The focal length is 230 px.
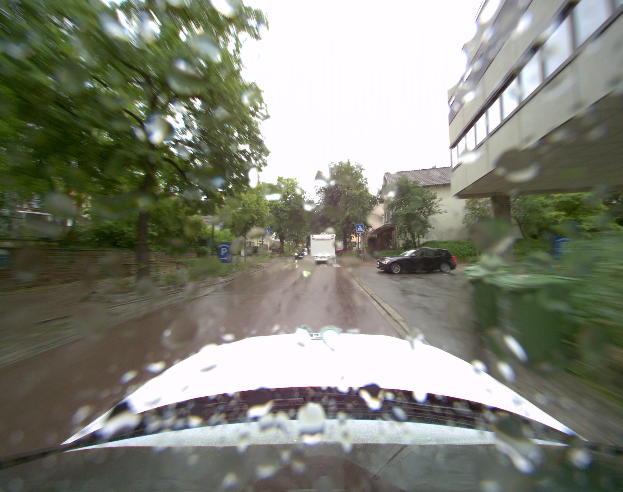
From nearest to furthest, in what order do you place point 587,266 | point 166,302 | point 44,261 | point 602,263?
point 602,263
point 587,266
point 166,302
point 44,261

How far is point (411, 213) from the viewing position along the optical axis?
65.2 ft

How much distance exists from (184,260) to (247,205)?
6.44 meters

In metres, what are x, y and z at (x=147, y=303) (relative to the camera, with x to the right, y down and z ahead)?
(-4.89, 1.68, 6.77)

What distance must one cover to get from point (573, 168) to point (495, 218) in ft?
15.4

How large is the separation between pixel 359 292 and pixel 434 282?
3.78 meters

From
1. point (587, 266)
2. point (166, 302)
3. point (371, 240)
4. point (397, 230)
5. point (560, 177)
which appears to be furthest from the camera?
point (371, 240)

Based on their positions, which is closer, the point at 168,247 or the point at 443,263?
the point at 443,263

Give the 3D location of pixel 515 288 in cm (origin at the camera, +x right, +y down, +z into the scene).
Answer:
(245, 54, 287)

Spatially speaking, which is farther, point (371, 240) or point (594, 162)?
point (371, 240)

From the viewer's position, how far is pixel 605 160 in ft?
35.5

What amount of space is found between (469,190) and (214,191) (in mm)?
15883

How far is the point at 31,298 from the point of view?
6.65 meters

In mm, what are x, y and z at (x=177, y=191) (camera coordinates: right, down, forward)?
(-6502, -2480, 10927)

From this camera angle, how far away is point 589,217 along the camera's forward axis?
1951 centimetres

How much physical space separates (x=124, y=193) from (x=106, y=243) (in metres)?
5.19

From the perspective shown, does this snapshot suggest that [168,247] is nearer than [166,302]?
No

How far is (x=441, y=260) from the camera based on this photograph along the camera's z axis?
12.7 m

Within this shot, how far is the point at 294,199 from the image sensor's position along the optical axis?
35276 mm

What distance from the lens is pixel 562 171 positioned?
12375mm

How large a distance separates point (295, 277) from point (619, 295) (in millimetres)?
9875

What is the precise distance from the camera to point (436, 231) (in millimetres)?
25614

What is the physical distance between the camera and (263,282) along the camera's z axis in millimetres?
10023
